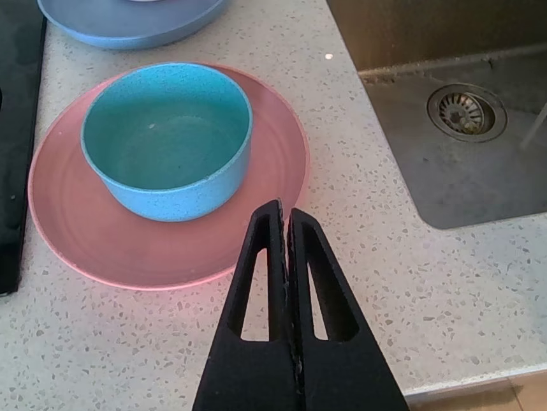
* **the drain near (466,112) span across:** 105 mm
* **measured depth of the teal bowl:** 273 mm
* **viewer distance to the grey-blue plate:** 345 mm
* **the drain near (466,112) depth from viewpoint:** 559 mm
